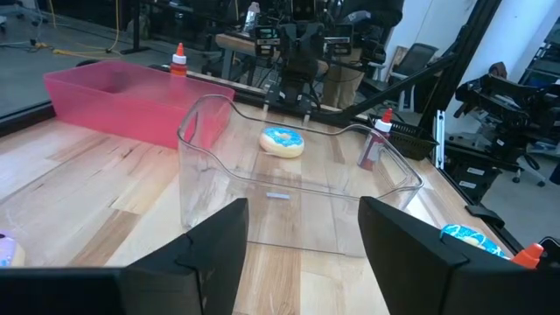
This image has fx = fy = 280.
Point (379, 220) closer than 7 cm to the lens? No
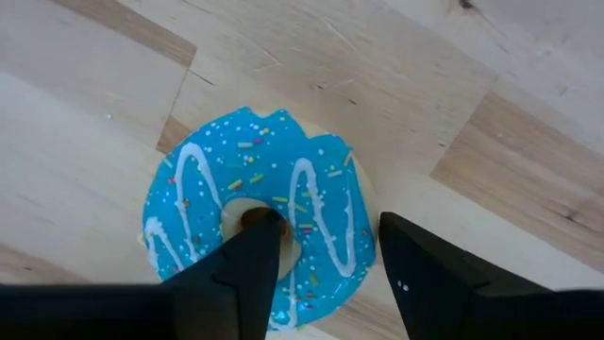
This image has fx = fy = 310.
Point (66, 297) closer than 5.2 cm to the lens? Yes
